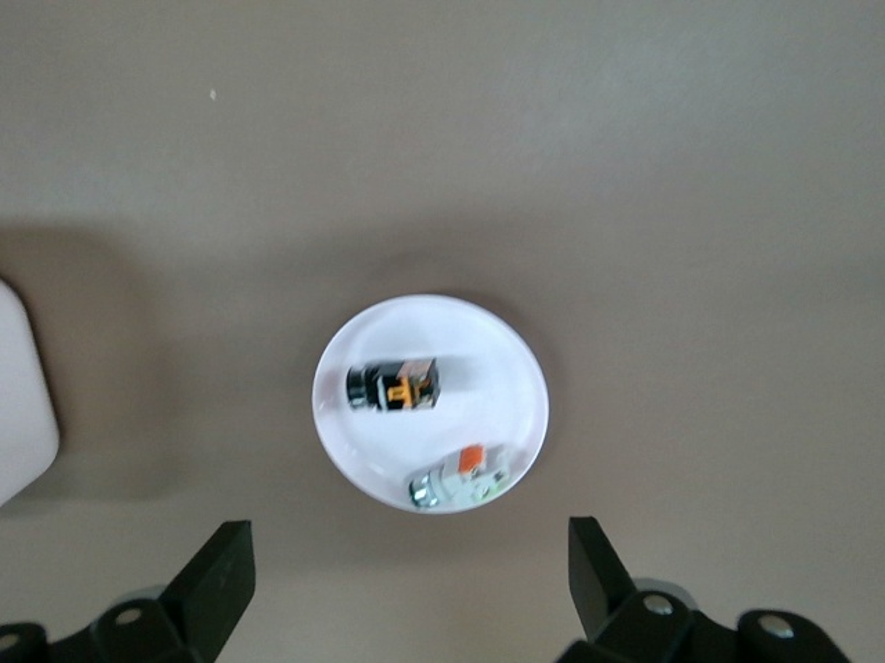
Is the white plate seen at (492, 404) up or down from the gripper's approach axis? You'd move down.
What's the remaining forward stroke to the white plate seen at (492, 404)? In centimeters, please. Looks like 25.7 centimeters.
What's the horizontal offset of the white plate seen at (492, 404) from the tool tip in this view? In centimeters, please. Around 5.1 centimeters right.
